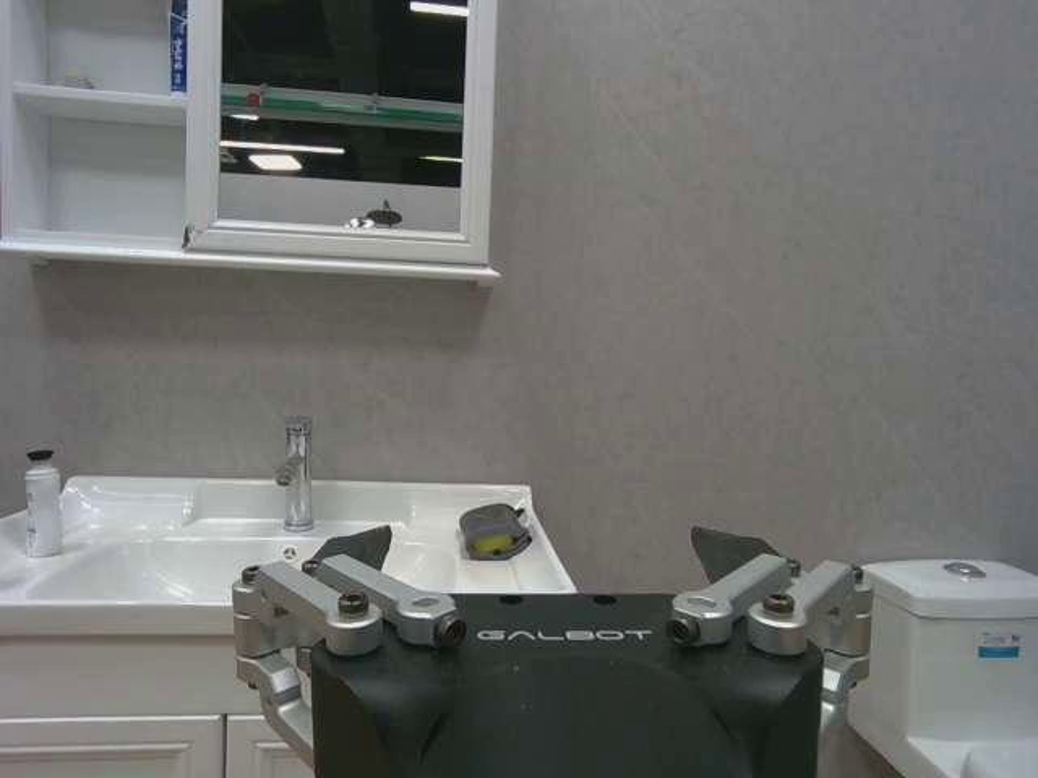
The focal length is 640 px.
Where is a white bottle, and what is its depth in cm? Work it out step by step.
Location: (41, 503)
Endpoints: (44, 449), (44, 556)
Apparent size = 556 - 449 = 107 px
Physical size ≈ 15.6 cm
Distance from the camera = focal length * physical size / apparent size = 640 * 15.6 / 107 = 93.3 cm
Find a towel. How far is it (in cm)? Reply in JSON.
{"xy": [495, 529], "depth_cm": 97.6}
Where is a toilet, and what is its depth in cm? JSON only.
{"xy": [943, 655], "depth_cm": 111.5}
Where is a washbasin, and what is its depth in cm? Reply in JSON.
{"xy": [195, 559], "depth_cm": 99.4}
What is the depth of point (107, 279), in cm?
107.3
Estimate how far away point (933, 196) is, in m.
1.24
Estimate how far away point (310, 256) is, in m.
1.01
